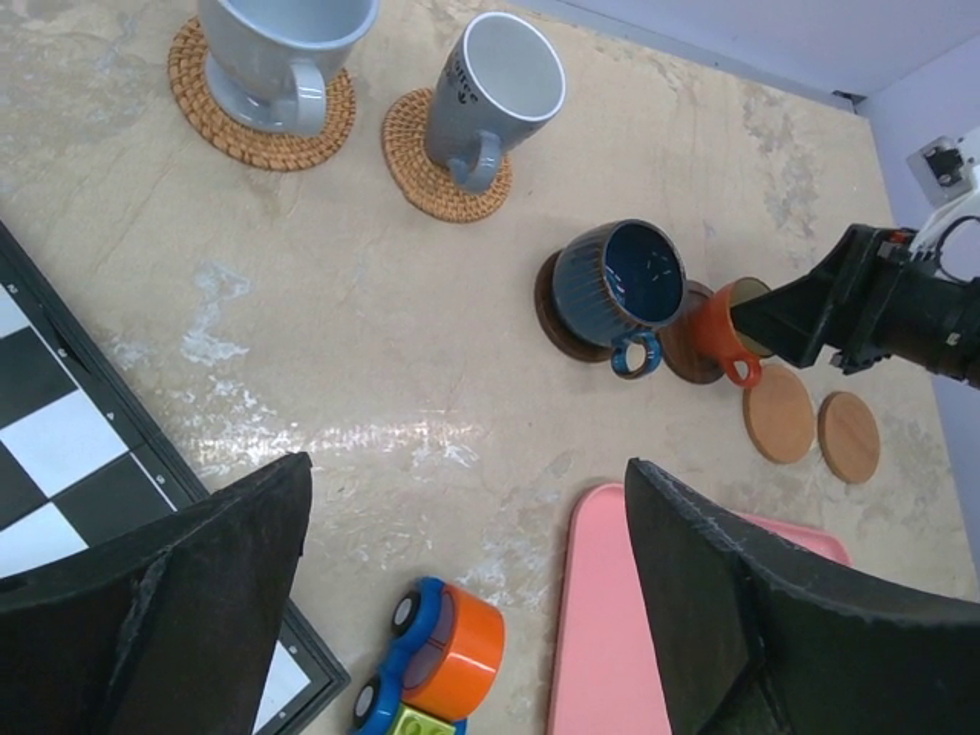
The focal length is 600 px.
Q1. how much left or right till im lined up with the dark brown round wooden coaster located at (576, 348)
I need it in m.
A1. 0.065 m right.

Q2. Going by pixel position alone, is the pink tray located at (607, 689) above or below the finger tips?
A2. Below.

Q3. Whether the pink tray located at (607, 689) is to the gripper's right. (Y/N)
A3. Y.

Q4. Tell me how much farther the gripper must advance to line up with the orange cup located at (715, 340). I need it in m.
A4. About 0.246 m.

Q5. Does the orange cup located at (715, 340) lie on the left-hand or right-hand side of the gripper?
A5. Right.

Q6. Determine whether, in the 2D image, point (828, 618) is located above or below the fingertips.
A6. Below.

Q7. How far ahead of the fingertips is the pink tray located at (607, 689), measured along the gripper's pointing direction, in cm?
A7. About 2.5 cm.

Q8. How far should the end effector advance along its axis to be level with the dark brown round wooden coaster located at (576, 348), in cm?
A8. About 22.2 cm.

